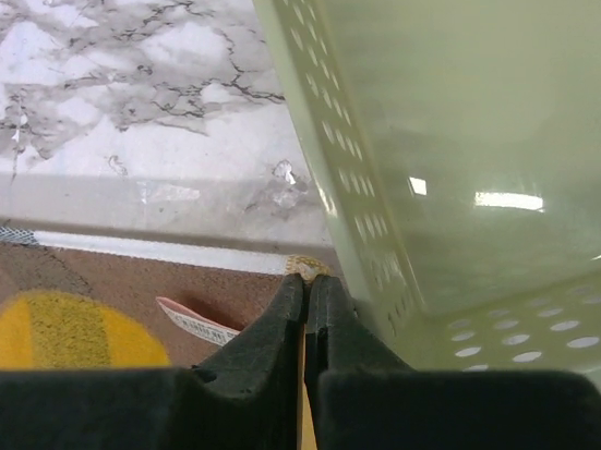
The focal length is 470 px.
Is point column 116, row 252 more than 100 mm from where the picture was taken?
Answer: Yep.
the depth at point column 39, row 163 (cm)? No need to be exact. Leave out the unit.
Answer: 25
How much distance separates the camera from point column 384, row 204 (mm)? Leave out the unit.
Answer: 200
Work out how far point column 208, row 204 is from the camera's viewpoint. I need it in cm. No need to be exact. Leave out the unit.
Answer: 23
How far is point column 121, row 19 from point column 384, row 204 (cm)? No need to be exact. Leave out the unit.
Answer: 16
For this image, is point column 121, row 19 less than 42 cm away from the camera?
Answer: Yep.
